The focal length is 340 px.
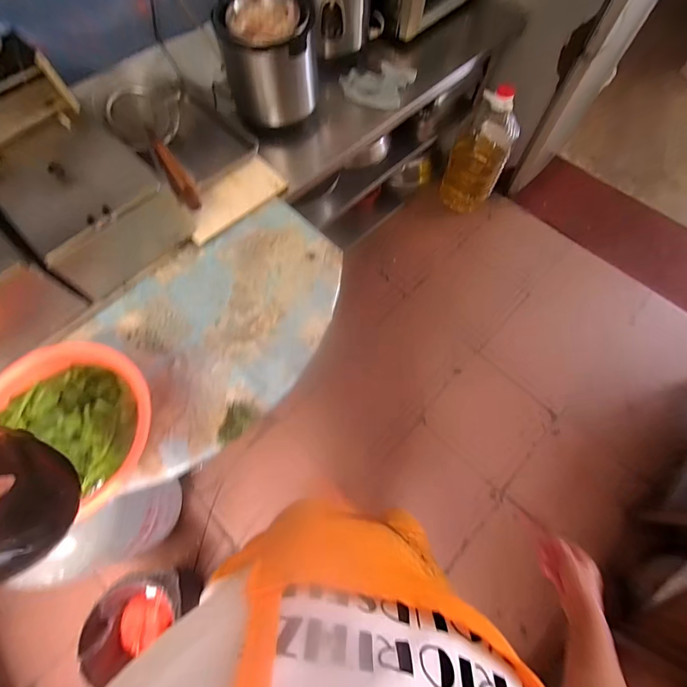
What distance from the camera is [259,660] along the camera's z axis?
20.2 centimetres

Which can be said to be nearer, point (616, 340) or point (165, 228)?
point (165, 228)

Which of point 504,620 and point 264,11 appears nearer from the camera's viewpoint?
point 264,11

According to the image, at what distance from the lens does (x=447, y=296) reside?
164.5 centimetres

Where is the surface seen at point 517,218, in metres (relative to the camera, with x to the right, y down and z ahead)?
(0.943, -0.679, 1.853)

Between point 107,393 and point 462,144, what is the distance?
178.4 cm

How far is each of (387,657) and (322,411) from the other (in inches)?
46.50

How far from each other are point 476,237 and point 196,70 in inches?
56.38

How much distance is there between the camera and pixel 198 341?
824 millimetres

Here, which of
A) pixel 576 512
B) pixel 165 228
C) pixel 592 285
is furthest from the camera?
pixel 592 285

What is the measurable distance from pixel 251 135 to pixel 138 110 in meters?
0.330

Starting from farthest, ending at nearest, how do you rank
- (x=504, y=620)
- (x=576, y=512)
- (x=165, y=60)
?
(x=576, y=512) → (x=504, y=620) → (x=165, y=60)

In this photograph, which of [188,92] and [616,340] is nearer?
[188,92]

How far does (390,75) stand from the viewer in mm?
1136

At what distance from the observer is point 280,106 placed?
41.21 inches

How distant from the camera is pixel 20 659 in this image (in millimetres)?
1173

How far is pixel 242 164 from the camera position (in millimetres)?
972

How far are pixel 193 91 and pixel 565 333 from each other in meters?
1.780

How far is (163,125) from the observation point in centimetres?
101.8

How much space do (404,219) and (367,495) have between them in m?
1.358

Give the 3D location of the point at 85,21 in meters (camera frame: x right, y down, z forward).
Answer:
(-0.663, -0.827, 0.879)

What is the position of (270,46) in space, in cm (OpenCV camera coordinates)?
(-18.7, -76.4, 88.1)

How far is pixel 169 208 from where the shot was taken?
81.8 centimetres
